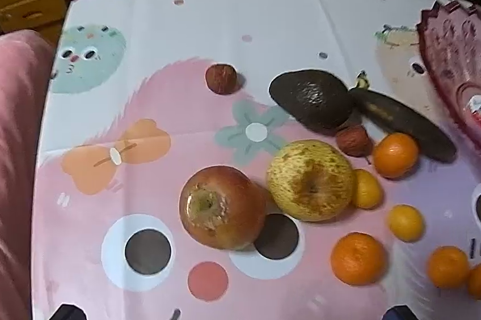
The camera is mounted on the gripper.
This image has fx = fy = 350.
Hauling the red apple over to the yellow pear, which side of the red apple is the leading side, right or left? Return JSON.
Answer:
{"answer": "right"}
In the camera's view, should the gripper head left or right to get from the red apple to the avocado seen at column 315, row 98? Return JSON.
Answer:
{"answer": "right"}
In OpenGL-style texture coordinates with v = 0 at the bottom of the image, which has the greater v, the avocado or the red apple? Return JSON.
Answer:
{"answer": "the avocado"}
Viewed upside down, would the avocado look higher in the photo than the red apple? Return JSON.
Answer:
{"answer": "no"}
Imagine wiping the image blank with a sideways stroke beginning at the left border. Does the avocado vanish ahead of the centre point? Return JSON.
Answer:
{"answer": "no"}
